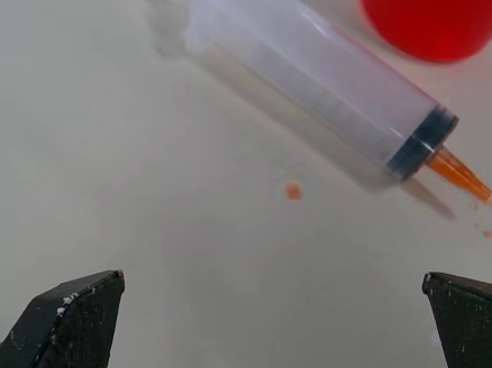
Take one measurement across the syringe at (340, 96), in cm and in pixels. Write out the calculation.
Real size ≈ 3.6 cm
Edges: (325, 121), (368, 52)
Size in the image = √((368 − 325)² + (121 − 52)²) = 81 px
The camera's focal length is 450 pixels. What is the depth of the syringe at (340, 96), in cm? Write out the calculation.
Distance from the camera = focal length × real size ÷ size in the image = 450 × 3.6 ÷ 81 = 20.0 cm
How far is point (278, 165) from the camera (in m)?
0.186
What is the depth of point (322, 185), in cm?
18.6
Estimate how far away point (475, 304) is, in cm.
8.2
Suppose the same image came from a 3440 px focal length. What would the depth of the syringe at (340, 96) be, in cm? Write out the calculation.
Distance from the camera = focal length × real size ÷ size in the image = 3440 × 3.6 ÷ 81 = 152.9 cm
